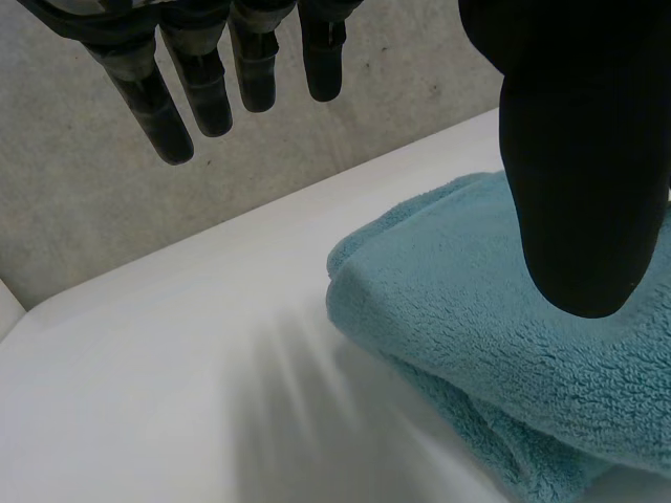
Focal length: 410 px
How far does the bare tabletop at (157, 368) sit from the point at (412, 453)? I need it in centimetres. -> 23.4 centimetres
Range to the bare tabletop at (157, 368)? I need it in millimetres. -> 339 millimetres
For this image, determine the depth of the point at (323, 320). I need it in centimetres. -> 32.1 centimetres
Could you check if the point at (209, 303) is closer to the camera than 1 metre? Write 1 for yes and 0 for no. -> 1
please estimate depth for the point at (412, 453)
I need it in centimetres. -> 19.5 centimetres
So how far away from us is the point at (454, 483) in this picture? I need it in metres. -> 0.176 metres
